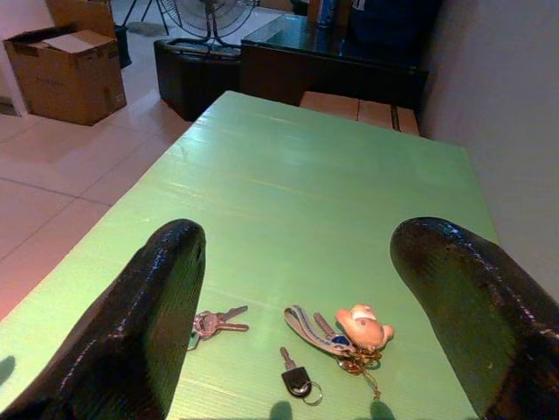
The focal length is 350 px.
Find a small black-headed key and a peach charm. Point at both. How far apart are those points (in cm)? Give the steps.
Small black-headed key: pixel (298, 378), depth ≈ 26.2 cm
Peach charm: pixel (362, 328), depth ≈ 27.7 cm
Gap across the image ≈ 6.1 cm
Depth gap = 27.7 − 26.2 = 1.5 cm
Straight-line distance = √(gap across the image² + depth gap²) = √(6.1² + 1.5²) = 6.3 cm
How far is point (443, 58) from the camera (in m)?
0.844
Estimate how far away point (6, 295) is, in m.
0.880
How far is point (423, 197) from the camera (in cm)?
47.2
